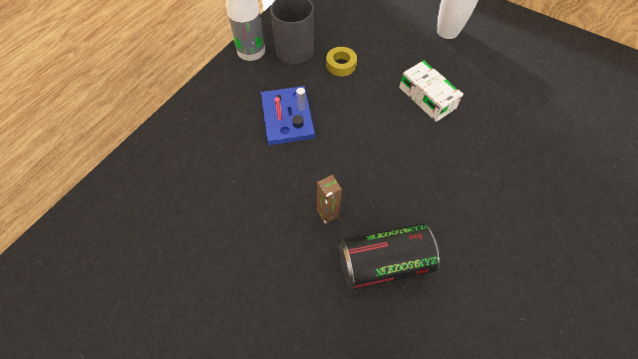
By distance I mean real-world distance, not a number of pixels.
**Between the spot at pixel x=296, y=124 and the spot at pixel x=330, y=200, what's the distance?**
180 millimeters.

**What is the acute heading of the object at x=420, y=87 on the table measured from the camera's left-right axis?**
54°.

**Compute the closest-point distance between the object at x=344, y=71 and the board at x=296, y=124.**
65 millimeters.

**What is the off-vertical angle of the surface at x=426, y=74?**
90°.

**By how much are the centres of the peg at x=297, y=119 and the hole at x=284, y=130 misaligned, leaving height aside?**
26 millimeters.

